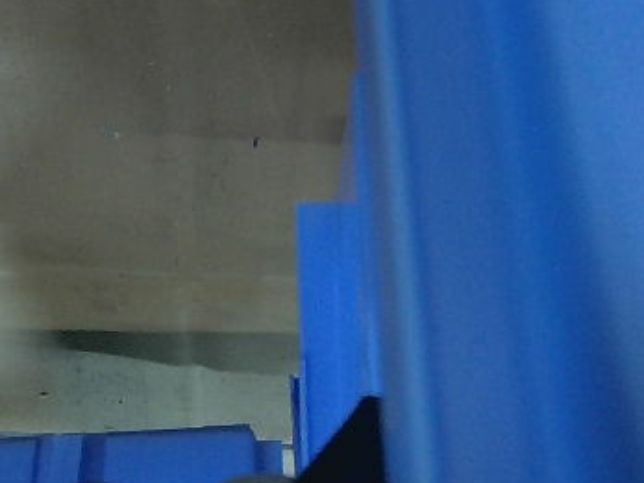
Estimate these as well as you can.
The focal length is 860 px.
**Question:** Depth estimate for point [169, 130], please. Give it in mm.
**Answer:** About 350 mm.

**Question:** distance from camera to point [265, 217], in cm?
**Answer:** 40.1 cm from the camera.

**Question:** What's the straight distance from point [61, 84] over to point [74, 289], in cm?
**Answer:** The distance is about 15.7 cm.

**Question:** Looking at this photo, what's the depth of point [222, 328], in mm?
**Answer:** I'd estimate 493 mm.

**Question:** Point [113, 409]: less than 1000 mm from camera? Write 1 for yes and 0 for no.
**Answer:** 1

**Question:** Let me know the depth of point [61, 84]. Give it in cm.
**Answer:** 32.8 cm from the camera.

